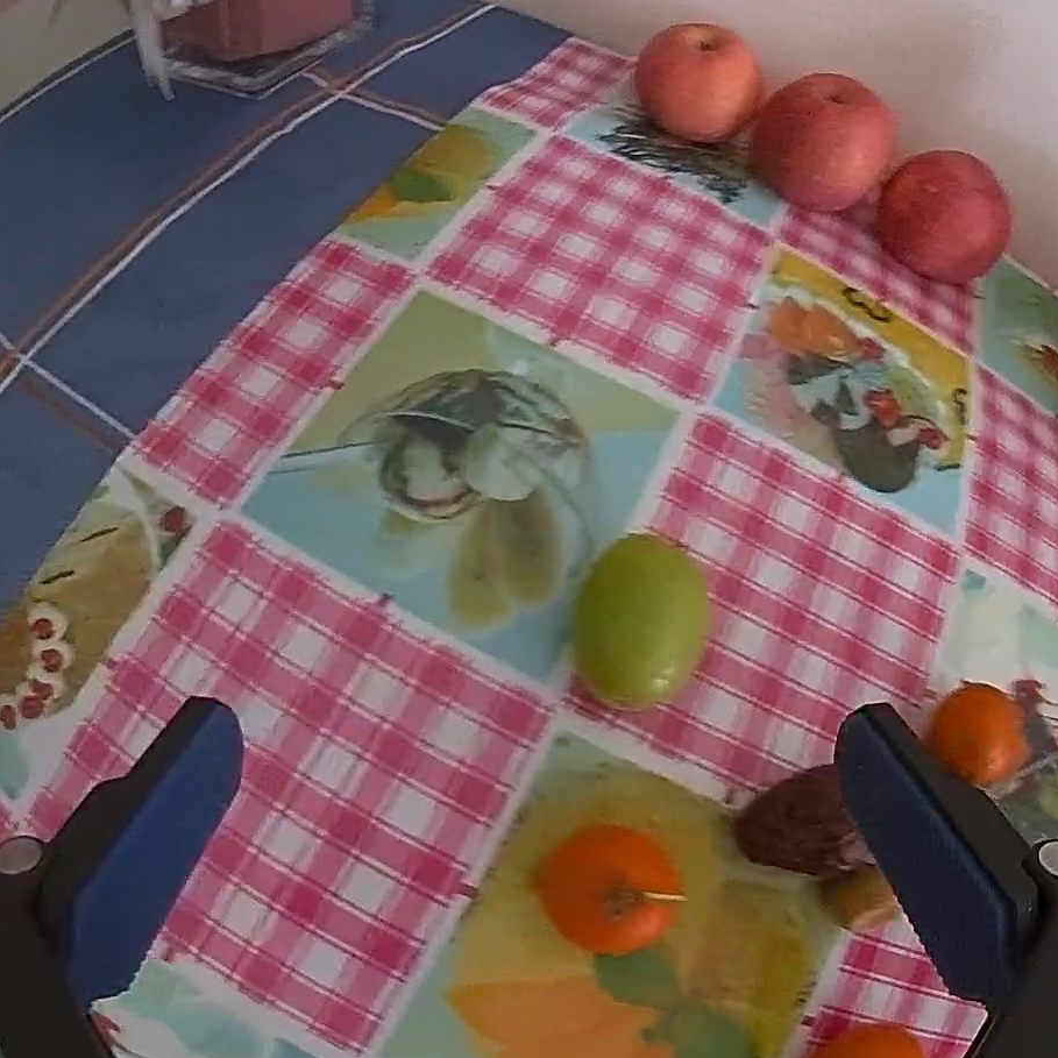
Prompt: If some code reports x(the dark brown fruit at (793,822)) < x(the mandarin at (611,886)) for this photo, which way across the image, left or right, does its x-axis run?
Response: left

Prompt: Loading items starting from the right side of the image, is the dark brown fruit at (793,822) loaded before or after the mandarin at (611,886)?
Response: before

